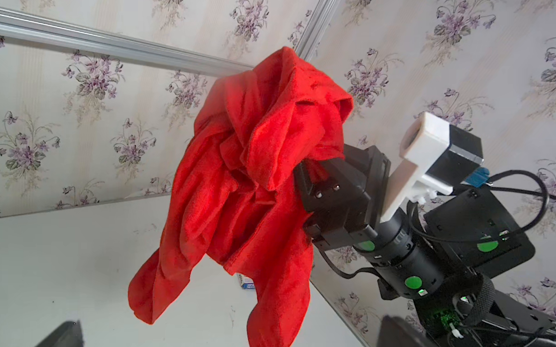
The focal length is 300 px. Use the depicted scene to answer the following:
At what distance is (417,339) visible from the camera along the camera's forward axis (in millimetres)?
87

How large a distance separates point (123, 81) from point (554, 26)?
856 millimetres

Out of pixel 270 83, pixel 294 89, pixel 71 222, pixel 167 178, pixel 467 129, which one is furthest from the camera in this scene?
pixel 167 178

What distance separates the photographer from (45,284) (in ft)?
1.660

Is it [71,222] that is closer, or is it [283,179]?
[283,179]

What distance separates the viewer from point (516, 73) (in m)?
0.683

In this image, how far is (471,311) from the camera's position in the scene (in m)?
0.313

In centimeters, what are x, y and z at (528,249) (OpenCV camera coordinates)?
(21.5, 6.1, 30.5)

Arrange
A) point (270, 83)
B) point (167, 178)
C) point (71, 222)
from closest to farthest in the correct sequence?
1. point (270, 83)
2. point (71, 222)
3. point (167, 178)

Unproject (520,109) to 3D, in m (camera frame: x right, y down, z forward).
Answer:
(0.476, -0.122, 0.684)

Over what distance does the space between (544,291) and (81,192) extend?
1.012 metres

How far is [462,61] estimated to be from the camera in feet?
2.397

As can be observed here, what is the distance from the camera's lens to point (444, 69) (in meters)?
0.751

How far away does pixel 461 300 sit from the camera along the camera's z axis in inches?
12.55

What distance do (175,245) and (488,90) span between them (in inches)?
28.59

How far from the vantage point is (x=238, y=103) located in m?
0.226

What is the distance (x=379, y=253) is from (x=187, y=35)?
59.7cm

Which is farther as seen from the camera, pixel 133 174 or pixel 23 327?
pixel 133 174

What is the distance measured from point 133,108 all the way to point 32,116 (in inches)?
8.14

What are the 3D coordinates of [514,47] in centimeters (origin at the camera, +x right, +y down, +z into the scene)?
(46.6, -23.9, 68.0)

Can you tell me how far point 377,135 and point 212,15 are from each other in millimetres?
508

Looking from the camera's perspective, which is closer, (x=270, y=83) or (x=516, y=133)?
(x=270, y=83)

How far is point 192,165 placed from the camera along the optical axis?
0.251 meters
